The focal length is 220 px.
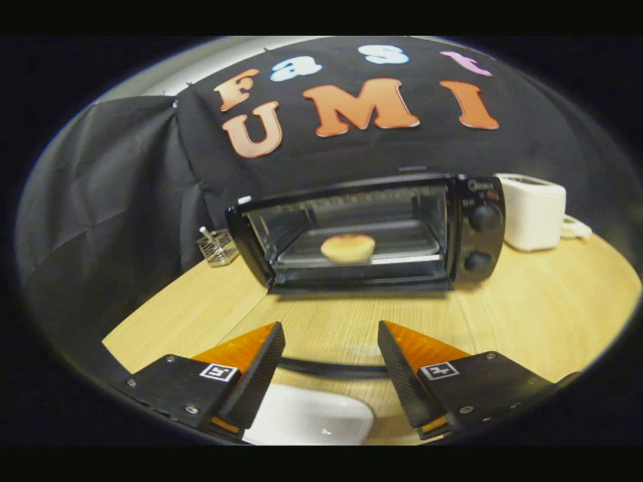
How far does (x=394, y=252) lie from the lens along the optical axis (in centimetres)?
27.4

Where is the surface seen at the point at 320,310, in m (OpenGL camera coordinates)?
(-0.002, -0.109, -0.288)

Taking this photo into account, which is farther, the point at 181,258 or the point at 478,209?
the point at 181,258

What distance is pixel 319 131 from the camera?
70.1 cm

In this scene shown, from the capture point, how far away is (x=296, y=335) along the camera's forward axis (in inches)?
9.79

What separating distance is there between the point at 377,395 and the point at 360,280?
0.571ft

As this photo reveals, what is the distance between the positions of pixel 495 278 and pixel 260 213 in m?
0.339

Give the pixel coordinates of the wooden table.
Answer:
(534, 308)

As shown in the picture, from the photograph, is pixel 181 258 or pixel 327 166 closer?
pixel 327 166

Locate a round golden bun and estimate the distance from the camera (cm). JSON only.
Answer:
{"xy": [348, 247], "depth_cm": 27.3}

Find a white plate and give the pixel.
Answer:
(307, 418)

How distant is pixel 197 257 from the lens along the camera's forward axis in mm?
947

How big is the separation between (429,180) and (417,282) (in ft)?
0.474

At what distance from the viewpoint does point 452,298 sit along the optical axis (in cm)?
23.1

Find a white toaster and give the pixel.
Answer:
(532, 211)

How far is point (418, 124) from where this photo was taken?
0.576m

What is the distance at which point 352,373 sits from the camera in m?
0.169

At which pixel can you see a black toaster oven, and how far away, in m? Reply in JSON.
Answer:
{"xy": [367, 228], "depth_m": 0.416}

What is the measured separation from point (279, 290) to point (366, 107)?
0.702 metres

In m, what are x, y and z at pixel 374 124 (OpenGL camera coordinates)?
(0.170, 0.456, -0.628)

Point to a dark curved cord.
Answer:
(333,367)

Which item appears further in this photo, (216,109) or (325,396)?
(216,109)

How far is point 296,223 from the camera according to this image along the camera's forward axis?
0.423 m
